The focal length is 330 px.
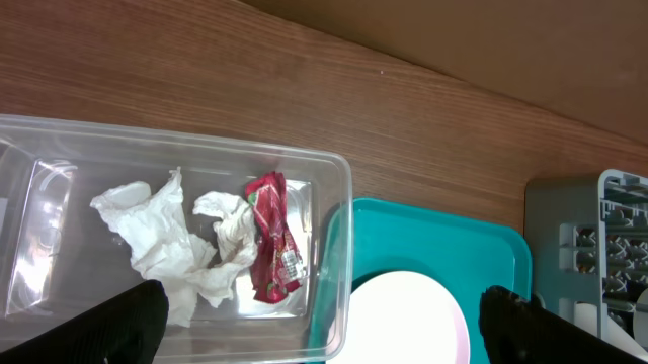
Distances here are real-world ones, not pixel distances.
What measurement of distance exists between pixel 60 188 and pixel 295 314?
11.11 inches

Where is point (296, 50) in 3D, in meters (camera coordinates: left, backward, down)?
(0.040, -0.435, -0.176)

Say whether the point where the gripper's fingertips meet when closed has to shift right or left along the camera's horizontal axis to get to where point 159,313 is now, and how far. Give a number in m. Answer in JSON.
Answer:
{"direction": "left", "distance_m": 0.046}

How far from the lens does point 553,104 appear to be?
1.703 ft

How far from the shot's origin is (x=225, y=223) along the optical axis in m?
0.347

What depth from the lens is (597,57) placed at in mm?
394

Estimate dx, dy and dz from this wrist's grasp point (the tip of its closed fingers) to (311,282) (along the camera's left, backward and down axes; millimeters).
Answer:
(16, -292, 84)

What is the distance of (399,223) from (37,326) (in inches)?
15.76

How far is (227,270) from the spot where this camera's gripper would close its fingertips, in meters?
0.254

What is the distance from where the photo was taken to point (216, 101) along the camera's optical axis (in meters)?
0.396

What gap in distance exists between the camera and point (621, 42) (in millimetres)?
366

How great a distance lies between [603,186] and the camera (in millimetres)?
412

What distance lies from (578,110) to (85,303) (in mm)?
715

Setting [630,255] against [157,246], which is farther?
[630,255]

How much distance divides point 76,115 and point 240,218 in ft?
0.690

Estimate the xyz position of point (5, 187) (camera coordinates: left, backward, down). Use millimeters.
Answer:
(304, -309, 4)

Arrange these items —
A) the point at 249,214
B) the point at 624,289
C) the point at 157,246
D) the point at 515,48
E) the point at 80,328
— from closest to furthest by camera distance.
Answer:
the point at 80,328, the point at 157,246, the point at 249,214, the point at 515,48, the point at 624,289

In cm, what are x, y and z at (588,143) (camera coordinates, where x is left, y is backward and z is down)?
(-45.1, -55.9, -6.9)

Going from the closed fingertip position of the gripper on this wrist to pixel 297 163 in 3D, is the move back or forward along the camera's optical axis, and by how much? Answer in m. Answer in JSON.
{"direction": "forward", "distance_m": 0.235}

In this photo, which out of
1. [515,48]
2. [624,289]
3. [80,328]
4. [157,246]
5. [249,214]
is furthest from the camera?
[624,289]

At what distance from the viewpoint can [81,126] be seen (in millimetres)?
263

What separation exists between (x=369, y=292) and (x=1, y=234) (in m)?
0.379

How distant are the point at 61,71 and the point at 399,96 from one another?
1.342 ft

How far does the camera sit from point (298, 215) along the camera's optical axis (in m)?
0.394

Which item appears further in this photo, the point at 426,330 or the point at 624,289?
the point at 624,289

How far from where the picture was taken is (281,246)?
0.352 meters

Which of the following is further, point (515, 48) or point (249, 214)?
point (515, 48)
